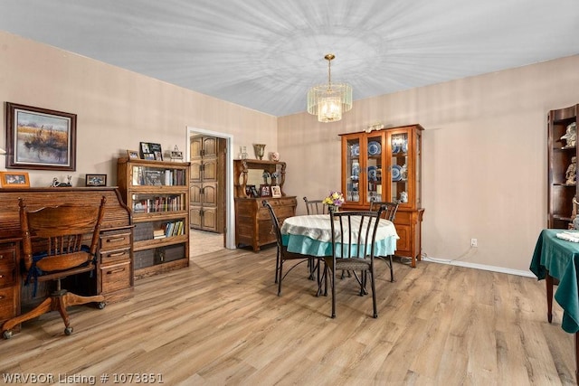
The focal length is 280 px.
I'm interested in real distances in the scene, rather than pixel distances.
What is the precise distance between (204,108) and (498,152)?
14.1ft

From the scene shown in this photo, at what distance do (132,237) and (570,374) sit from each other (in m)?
3.61

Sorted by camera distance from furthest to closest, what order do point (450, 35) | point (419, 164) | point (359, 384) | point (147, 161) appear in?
1. point (419, 164)
2. point (147, 161)
3. point (450, 35)
4. point (359, 384)

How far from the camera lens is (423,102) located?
4180 millimetres

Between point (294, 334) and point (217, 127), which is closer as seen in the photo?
point (294, 334)

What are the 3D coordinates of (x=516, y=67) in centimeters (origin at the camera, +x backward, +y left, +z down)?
(-350, -286, -159)

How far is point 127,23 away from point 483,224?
4713 mm

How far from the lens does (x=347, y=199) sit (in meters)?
4.60

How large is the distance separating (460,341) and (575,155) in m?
2.61

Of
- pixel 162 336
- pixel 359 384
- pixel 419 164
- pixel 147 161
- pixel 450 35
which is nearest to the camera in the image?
pixel 359 384

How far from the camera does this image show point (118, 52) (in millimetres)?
3117

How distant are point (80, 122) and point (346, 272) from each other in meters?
3.67

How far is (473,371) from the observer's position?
1.71 metres

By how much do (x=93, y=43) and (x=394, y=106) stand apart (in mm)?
4049

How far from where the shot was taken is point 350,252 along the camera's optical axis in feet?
8.22

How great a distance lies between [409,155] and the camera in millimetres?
3979

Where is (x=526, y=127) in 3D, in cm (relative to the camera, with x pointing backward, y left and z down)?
(-345, -294, -82)

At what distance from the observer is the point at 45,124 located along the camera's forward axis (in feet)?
9.66

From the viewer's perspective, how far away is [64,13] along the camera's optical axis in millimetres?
2395

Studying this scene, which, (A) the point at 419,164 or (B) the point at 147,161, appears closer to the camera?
(B) the point at 147,161

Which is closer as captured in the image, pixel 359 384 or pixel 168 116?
pixel 359 384

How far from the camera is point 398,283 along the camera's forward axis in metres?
3.22

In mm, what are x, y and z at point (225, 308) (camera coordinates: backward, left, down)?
(-2588, 594, 1078)
